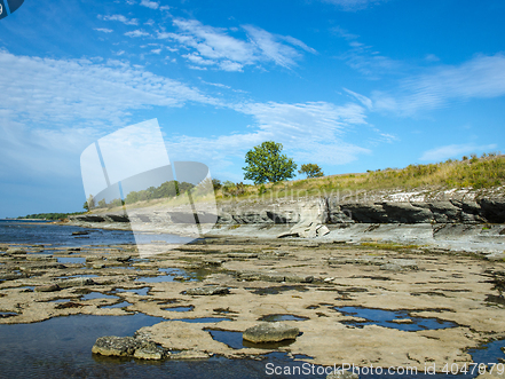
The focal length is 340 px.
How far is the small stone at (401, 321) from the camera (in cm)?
537.5
